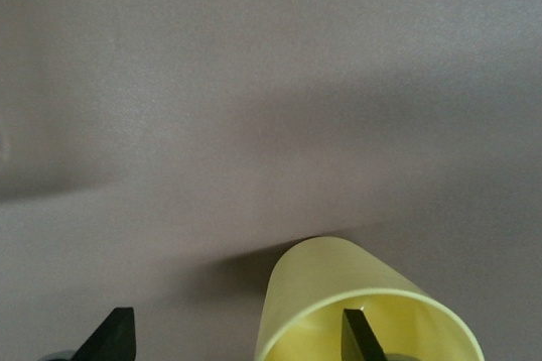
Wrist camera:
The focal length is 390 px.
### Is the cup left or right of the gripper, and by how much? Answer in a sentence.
The arm's lateral step to align the jaws with the cup is 3.3 centimeters to the right.

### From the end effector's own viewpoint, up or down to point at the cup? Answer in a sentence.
Pointing the TCP at the cup means moving it in the image up.

